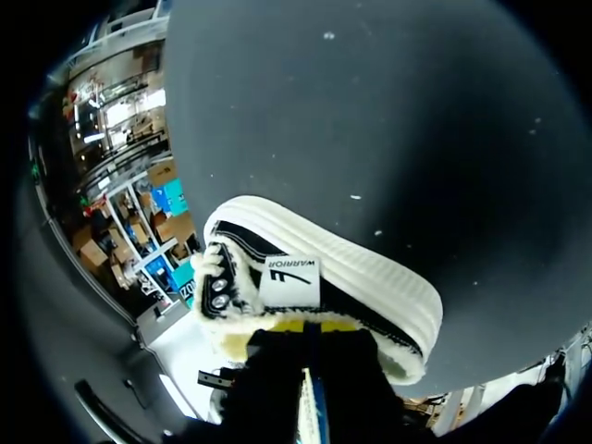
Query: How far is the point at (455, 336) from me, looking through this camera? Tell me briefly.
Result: Close to 10.1cm.
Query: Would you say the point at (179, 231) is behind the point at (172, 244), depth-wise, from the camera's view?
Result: no
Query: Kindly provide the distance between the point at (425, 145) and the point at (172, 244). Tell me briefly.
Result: approx 321.9cm
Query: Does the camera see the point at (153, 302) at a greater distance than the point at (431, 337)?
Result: yes
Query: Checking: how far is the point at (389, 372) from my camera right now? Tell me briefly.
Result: Looks like 8.3cm.
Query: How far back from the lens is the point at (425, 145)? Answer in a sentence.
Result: It's roughly 6.8cm from the lens.
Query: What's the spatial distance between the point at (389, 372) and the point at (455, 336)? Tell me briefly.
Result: Around 6.7cm.
